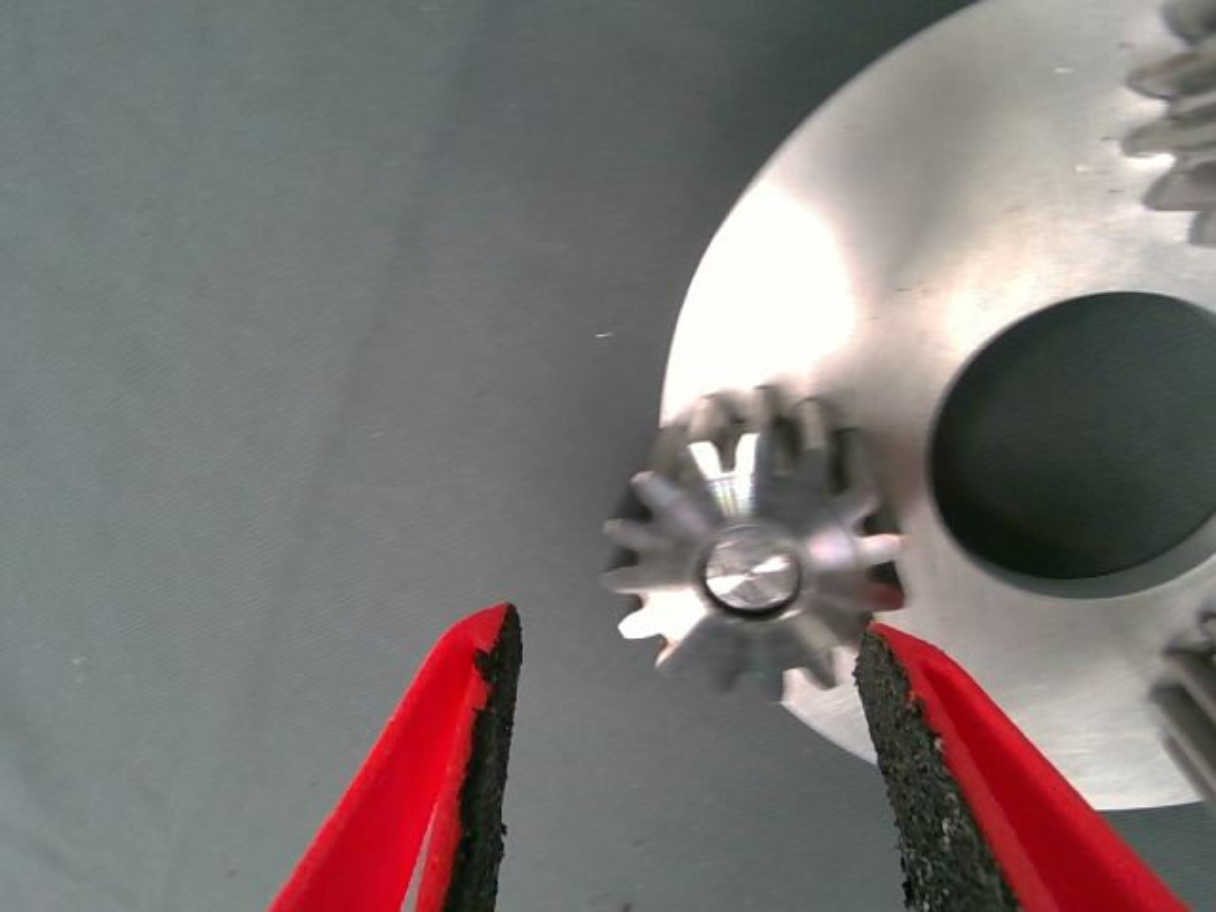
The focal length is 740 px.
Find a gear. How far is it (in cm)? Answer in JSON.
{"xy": [762, 570], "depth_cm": 10.6}
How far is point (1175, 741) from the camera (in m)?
0.125
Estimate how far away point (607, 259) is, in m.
0.125
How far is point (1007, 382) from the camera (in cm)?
11.8
